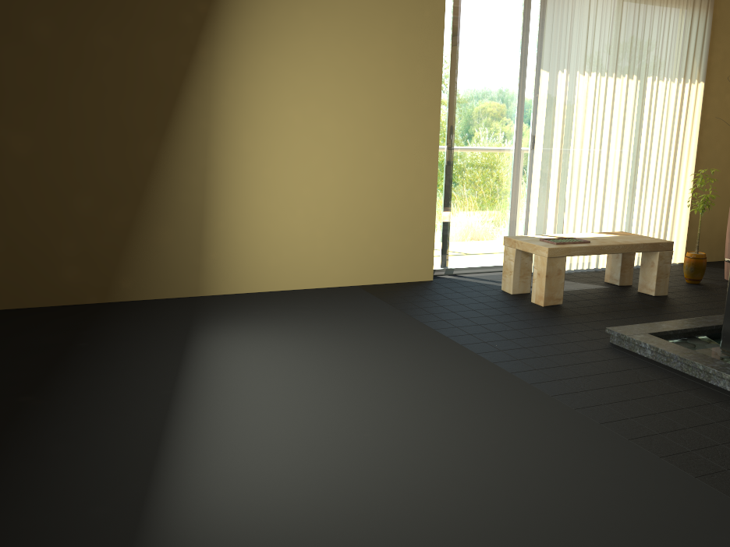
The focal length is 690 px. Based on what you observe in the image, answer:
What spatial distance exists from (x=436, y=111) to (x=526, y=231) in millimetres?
1403

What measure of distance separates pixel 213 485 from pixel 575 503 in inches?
45.0

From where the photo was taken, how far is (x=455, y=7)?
16.8 feet

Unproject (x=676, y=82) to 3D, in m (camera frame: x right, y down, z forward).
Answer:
(2.67, -1.63, 5.85)

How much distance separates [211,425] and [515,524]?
1218mm

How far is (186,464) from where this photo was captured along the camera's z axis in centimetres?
236

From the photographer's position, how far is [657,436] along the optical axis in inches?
104

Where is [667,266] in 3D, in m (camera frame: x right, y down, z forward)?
(2.20, -0.05, 4.97)

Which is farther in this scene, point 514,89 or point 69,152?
point 514,89

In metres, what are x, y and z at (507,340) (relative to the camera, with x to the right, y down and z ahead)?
(0.79, 0.37, 3.84)

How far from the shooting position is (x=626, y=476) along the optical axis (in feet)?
7.68

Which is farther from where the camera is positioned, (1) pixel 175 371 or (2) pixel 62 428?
(1) pixel 175 371

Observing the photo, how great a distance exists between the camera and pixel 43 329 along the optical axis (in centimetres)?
383

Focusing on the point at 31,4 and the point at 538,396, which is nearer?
the point at 538,396

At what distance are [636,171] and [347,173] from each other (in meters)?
2.62

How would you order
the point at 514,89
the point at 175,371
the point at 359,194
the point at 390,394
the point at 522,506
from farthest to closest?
1. the point at 514,89
2. the point at 359,194
3. the point at 175,371
4. the point at 390,394
5. the point at 522,506

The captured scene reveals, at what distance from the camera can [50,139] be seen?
4115 millimetres

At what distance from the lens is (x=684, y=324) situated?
3.95 m

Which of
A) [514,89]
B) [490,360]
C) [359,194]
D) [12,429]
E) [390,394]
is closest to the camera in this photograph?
[12,429]

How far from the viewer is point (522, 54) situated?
5.42 meters

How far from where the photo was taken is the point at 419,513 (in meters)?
2.09

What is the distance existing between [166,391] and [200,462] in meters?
0.70

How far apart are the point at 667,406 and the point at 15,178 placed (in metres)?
3.71
